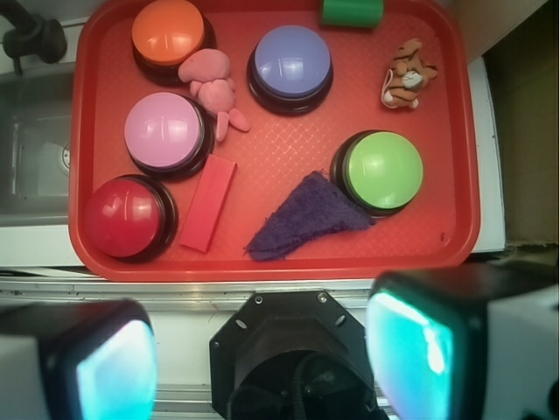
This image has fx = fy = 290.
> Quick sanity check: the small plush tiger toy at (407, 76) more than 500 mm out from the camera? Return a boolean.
false
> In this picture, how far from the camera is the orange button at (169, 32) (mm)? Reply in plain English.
The orange button at (169, 32) has a depth from the camera of 260 mm.
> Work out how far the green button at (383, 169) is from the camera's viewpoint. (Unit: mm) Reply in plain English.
The green button at (383, 169) appears at a camera distance of 255 mm.
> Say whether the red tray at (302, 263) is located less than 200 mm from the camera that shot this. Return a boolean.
false
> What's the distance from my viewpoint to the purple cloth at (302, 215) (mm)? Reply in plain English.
The distance from the camera to the purple cloth at (302, 215) is 279 mm.
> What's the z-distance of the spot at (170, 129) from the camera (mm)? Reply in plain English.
The camera sees the spot at (170, 129) at a depth of 258 mm.
